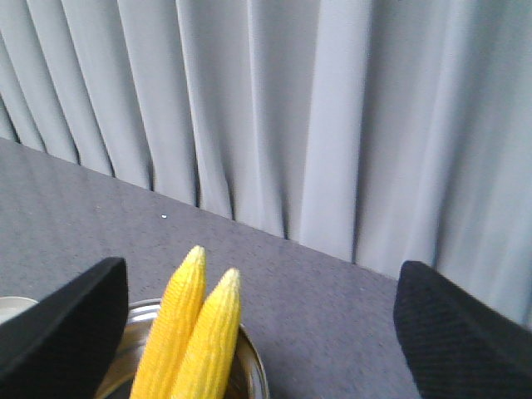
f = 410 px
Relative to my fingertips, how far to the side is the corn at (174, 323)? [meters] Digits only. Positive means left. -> 0.089
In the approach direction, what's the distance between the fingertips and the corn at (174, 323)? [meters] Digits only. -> 0.244
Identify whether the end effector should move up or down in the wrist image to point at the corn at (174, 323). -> down
